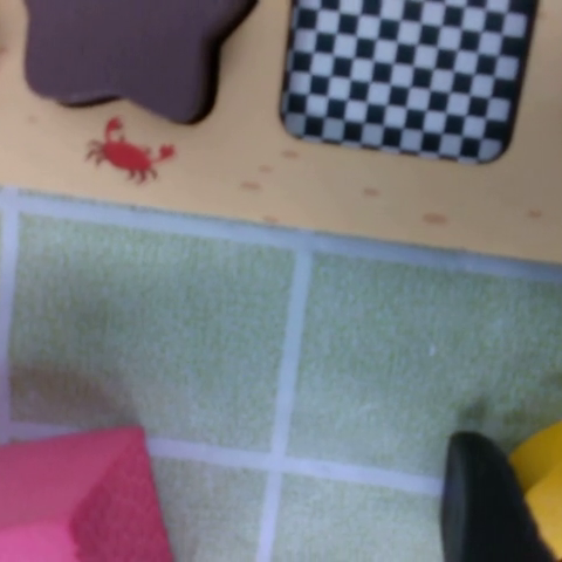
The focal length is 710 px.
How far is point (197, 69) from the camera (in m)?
0.103
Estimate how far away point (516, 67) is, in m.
0.110
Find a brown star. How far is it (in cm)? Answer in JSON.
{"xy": [143, 52], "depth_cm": 10.3}
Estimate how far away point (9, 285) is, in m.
0.126
